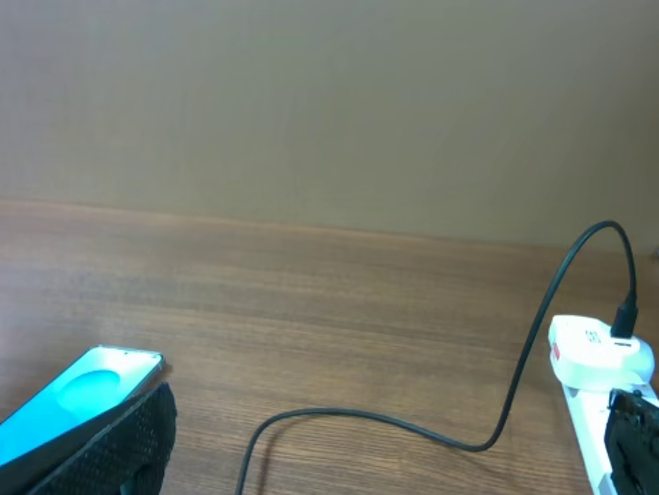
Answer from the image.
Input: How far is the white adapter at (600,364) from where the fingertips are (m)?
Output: 0.284 m
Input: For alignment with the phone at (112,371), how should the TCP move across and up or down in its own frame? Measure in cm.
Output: 22.4 cm left, 16.5 cm down
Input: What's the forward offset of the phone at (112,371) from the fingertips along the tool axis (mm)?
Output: 208 mm
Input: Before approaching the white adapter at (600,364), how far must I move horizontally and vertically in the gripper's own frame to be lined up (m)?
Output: 0.152 m right, 0.143 m down
